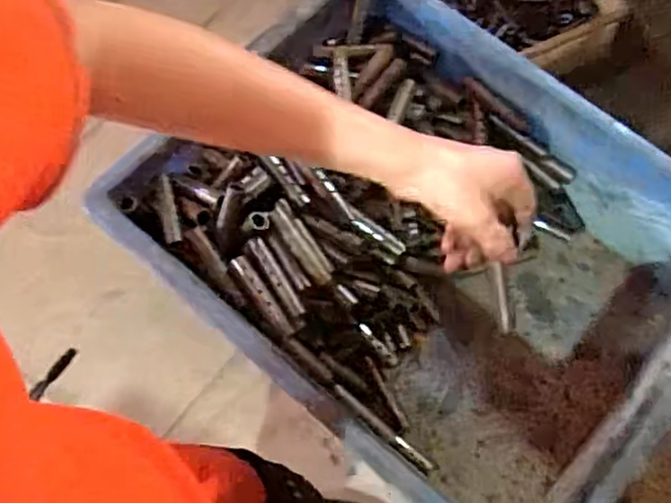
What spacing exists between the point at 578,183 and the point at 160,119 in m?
0.41

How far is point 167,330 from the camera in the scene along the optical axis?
143.8cm

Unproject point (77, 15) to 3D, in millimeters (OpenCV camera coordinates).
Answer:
(-134, -125, 374)

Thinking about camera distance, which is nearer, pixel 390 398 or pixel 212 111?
pixel 212 111

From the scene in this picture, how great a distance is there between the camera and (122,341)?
4.725ft

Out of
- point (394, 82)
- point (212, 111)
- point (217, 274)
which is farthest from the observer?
point (394, 82)

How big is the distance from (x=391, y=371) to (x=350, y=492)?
0.69m

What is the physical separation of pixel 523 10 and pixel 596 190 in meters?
0.88

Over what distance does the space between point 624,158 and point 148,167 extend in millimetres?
426

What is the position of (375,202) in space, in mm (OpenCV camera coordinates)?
(39, -47, 642)

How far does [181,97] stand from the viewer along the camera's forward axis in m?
0.41

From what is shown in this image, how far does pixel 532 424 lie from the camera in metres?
0.64

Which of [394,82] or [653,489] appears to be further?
[653,489]

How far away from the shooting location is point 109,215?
57.9 cm

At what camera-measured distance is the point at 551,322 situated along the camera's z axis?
2.193ft

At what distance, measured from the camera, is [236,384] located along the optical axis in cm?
137.0

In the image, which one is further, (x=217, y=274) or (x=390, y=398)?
(x=390, y=398)

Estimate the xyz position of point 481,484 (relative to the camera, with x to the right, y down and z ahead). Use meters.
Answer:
(0.138, 0.221, 0.624)

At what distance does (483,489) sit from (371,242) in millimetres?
256

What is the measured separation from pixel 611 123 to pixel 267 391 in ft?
3.09

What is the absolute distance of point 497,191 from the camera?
0.46m

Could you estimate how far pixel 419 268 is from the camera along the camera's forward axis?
26.16 inches

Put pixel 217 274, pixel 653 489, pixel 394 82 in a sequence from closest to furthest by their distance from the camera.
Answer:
pixel 217 274, pixel 394 82, pixel 653 489
